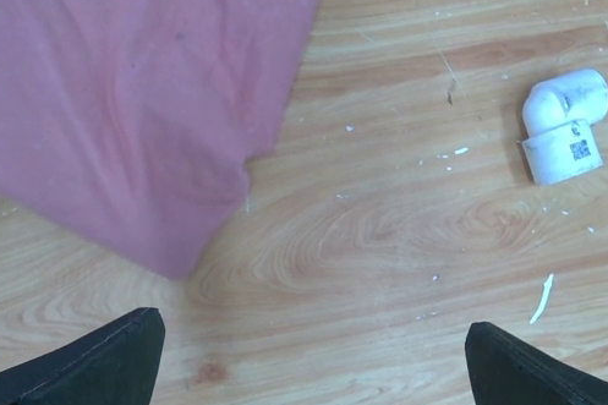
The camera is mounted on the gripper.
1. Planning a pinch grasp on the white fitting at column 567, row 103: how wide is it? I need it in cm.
4.7 cm, roughly.
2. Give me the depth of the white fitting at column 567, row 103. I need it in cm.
Depth: 29.3 cm.
